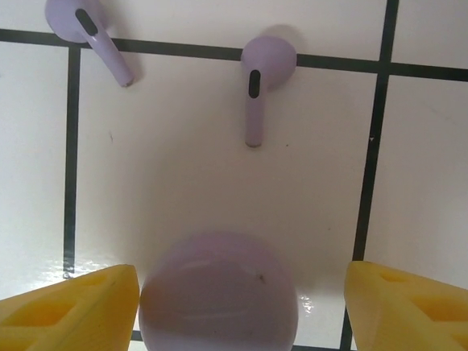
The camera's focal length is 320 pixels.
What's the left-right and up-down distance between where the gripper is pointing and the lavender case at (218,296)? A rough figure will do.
7 mm to the left and 5 mm down.

